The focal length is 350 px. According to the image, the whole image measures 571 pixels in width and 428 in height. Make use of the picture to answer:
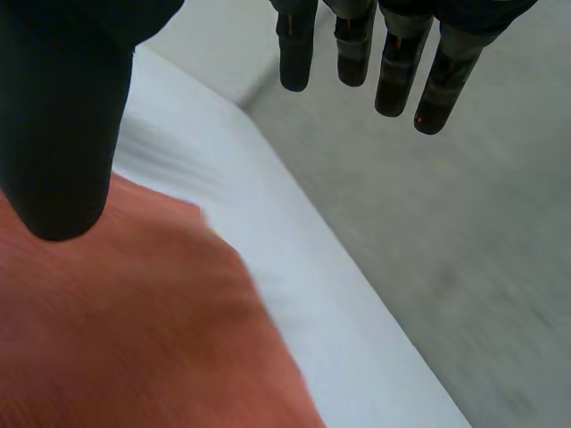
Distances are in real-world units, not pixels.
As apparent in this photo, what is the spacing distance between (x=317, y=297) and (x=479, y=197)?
1.050 feet

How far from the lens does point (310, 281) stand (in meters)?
0.431

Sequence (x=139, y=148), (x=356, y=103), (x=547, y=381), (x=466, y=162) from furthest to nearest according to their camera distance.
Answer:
(x=356, y=103), (x=466, y=162), (x=547, y=381), (x=139, y=148)

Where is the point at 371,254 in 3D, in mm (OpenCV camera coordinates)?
(158, 77, 623)

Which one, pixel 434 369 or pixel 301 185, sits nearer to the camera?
pixel 434 369

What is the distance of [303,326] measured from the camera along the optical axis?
13.46 inches

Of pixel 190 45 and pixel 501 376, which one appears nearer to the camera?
pixel 501 376

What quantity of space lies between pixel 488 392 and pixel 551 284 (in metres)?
0.173

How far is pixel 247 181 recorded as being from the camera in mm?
521

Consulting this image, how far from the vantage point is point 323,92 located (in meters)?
0.754

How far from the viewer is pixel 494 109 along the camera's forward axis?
1.815 ft

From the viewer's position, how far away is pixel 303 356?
305 millimetres

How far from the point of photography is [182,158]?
16.25 inches

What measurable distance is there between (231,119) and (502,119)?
19.14 inches

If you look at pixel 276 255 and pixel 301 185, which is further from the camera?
pixel 301 185

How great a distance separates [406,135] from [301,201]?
224 millimetres

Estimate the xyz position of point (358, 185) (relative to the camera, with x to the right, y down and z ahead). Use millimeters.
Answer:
(143, -49, 665)

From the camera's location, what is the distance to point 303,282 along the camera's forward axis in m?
0.416

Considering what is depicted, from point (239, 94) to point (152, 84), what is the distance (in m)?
0.338

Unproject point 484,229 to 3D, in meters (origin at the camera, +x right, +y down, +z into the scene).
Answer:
(0.307, 0.028, 0.530)

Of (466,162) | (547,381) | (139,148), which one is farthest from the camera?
(466,162)

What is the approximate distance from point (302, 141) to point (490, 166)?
36.4cm

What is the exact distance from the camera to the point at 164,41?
0.662m
